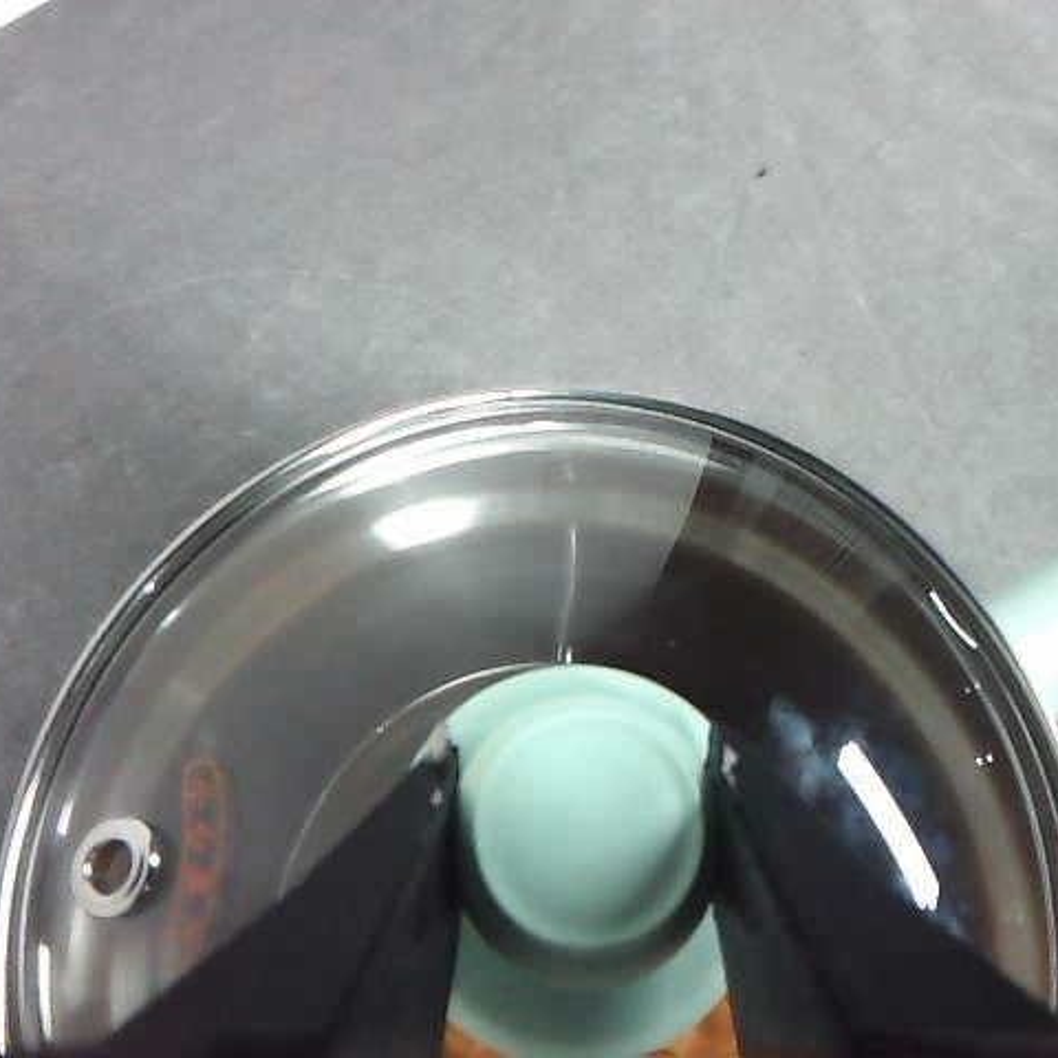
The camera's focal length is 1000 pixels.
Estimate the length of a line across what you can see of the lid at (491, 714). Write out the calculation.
Actual size ≈ 15.5 cm
Endpoints: (46, 724), (1031, 702)
Size in the image = √((1031 − 46)² + (724 − 702)²) = 985 px
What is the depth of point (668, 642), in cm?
18.3
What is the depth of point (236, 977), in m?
0.075
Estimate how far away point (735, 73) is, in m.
0.434
